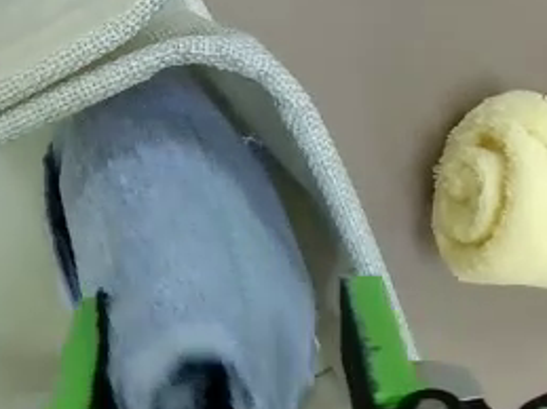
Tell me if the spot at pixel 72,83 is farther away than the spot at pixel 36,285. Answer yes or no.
no

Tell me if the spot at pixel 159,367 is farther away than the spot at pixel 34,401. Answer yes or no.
no

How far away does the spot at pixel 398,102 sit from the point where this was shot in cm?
34.0 centimeters

